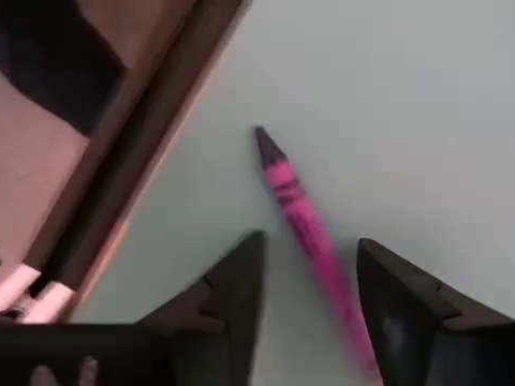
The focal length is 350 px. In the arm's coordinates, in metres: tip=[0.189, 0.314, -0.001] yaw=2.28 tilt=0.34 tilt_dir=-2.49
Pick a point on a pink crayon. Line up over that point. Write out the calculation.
Pink crayon: pixel (292, 204)
Spot straight below the gripper: (306, 253)
Gap right in the picture ≈ -0.005 m
Gap up in the picture ≈ 0.015 m
Picture right, in the arm's axes = (cos(yaw), sin(yaw)) = (cos(2.28), sin(2.28)) = (-0.651, 0.759)
Picture up, in the arm's axes = (-sin(yaw), cos(yaw)) = (-0.759, -0.651)
Move = gap right · picture right + gap up · picture up = -0.005 · (-0.651, 0.759) + 0.015 · (-0.759, -0.651) = (-0.008, -0.014) m
Target = tip + move = (0.189, 0.314) + (-0.008, -0.014) = (0.181, 0.300) m
Length of the move = √((-0.008)² + (-0.014)²) = 0.016 m
Lined up before the move (within 0.02 m)? 0.016 < 0.02, so yes
